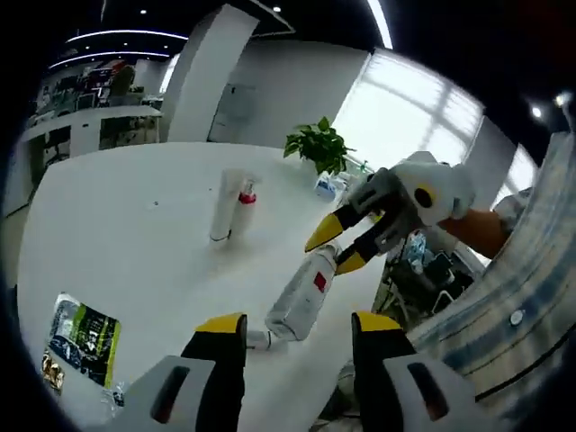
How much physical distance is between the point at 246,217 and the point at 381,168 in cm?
27.6

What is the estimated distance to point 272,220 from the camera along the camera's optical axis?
57.8 centimetres

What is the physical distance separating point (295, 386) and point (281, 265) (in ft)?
0.90

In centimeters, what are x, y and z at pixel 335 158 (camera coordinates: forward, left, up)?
(99.6, -21.7, 38.5)

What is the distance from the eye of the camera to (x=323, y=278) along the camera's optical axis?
164 millimetres

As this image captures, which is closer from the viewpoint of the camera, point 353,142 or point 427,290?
point 427,290

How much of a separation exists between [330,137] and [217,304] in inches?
38.90

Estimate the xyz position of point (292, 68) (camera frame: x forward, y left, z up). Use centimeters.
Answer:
(213.4, 5.0, 241.4)

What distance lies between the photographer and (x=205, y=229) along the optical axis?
0.42m

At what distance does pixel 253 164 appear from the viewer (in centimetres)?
95.6

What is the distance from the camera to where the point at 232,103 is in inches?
106.42

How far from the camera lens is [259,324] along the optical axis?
0.963ft

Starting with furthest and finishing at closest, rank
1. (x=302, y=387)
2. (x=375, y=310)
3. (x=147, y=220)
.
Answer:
(x=375, y=310)
(x=147, y=220)
(x=302, y=387)

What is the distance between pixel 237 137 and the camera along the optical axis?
2.89 meters

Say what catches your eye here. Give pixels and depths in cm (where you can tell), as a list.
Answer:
- potted plant (321, 147): 94.1 cm
- green-black sachet (76, 329)
- white tube (222, 206): 32.5 cm
- table (117, 243)

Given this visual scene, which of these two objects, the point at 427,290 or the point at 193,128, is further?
the point at 193,128

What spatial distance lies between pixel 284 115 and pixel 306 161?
6.319 feet

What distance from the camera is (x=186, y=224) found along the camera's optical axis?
403 millimetres
